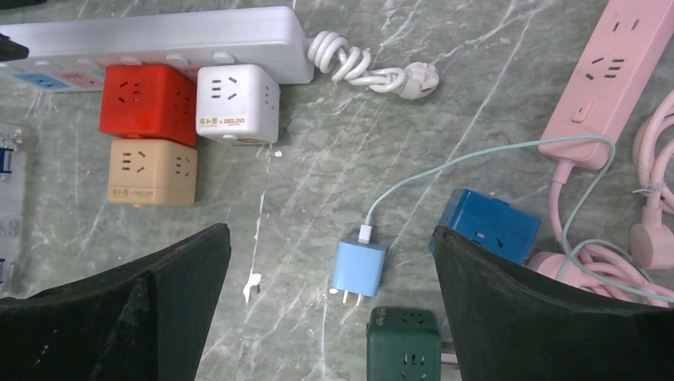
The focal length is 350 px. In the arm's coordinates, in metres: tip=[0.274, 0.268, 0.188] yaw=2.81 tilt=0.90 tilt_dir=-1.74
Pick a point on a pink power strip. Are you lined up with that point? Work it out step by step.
Pink power strip: pixel (633, 33)
Where the gripper would land if it went straight down: (374, 210)
Error right in the image ≈ 0.197 m
Error up in the image ≈ 0.135 m
Image right, in the arm's axes = (cos(yaw), sin(yaw)) = (cos(2.81), sin(2.81)) = (-0.946, 0.326)
Image up, in the arm's axes = (-sin(yaw), cos(yaw)) = (-0.326, -0.946)
Move = error right × image right + error up × image up = 0.197 × (-0.946, 0.326) + 0.135 × (-0.326, -0.946) = (-0.230, -0.063) m
Target = tip + move = (0.274, 0.268) + (-0.230, -0.063) = (0.044, 0.205) m
Length of the move = √((-0.230)² + (-0.063)²) = 0.238 m
Lined up (within 0.02 m)? 0.238 ≥ 0.02, so no
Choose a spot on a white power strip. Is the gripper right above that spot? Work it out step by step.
White power strip: pixel (190, 41)
Where the gripper would land if it went straight down: (374, 210)
Error right in the image ≈ -0.134 m
Error up in the image ≈ 0.134 m
Image right, in the arm's axes = (cos(yaw), sin(yaw)) = (cos(2.81), sin(2.81)) = (-0.946, 0.326)
Image up, in the arm's axes = (-sin(yaw), cos(yaw)) = (-0.326, -0.946)
Move = error right × image right + error up × image up = -0.134 × (-0.946, 0.326) + 0.134 × (-0.326, -0.946) = (0.083, -0.170) m
Target = tip + move = (0.274, 0.268) + (0.083, -0.170) = (0.357, 0.098) m
Length of the move = √(0.083² + (-0.170)²) = 0.189 m
Lined up (within 0.02 m)? 0.189 ≥ 0.02, so no
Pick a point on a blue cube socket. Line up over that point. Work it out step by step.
Blue cube socket: pixel (481, 216)
Where the gripper would land if it went straight down: (374, 210)
Error right in the image ≈ 0.085 m
Error up in the image ≈ 0.000 m
Image right, in the arm's axes = (cos(yaw), sin(yaw)) = (cos(2.81), sin(2.81)) = (-0.946, 0.326)
Image up, in the arm's axes = (-sin(yaw), cos(yaw)) = (-0.326, -0.946)
Move = error right × image right + error up × image up = 0.085 × (-0.946, 0.326) + 0.000 × (-0.326, -0.946) = (-0.080, 0.028) m
Target = tip + move = (0.274, 0.268) + (-0.080, 0.028) = (0.194, 0.296) m
Length of the move = √((-0.080)² + 0.028²) = 0.085 m
Already lined up (within 0.02 m)? 0.085 ≥ 0.02, so no
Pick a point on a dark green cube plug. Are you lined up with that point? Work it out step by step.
Dark green cube plug: pixel (403, 332)
Where the gripper would land if it went straight down: (374, 210)
Error right in the image ≈ 0.029 m
Error up in the image ≈ -0.093 m
Image right, in the arm's axes = (cos(yaw), sin(yaw)) = (cos(2.81), sin(2.81)) = (-0.946, 0.326)
Image up, in the arm's axes = (-sin(yaw), cos(yaw)) = (-0.326, -0.946)
Move = error right × image right + error up × image up = 0.029 × (-0.946, 0.326) + (-0.093) × (-0.326, -0.946) = (0.003, 0.097) m
Target = tip + move = (0.274, 0.268) + (0.003, 0.097) = (0.277, 0.365) m
Length of the move = √(0.003² + 0.097²) = 0.097 m
Lined up (within 0.02 m)? 0.097 ≥ 0.02, so no
